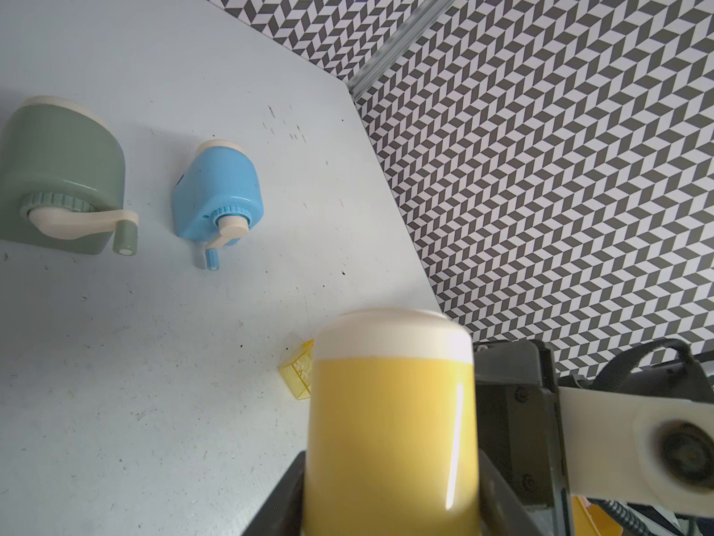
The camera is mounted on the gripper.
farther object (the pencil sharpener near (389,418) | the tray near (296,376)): tray
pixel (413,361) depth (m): 0.07
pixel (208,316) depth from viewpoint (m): 0.32
